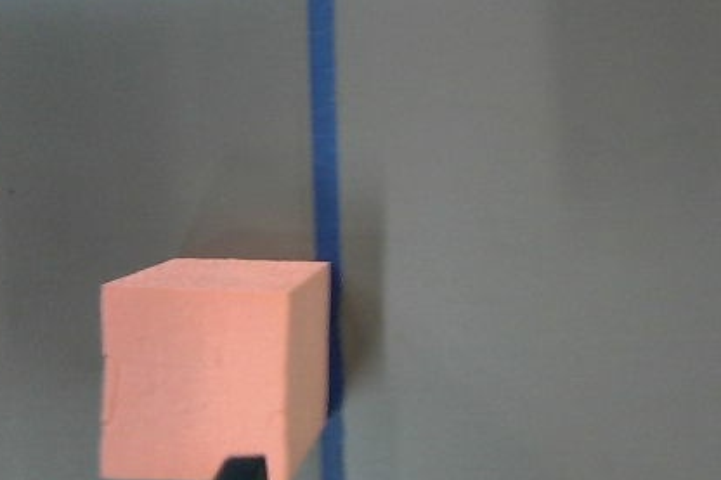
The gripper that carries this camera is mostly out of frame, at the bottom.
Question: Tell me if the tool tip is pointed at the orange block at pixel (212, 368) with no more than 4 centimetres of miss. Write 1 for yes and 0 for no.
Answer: 0

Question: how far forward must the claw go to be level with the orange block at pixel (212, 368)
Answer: That'd be 8.8 centimetres.

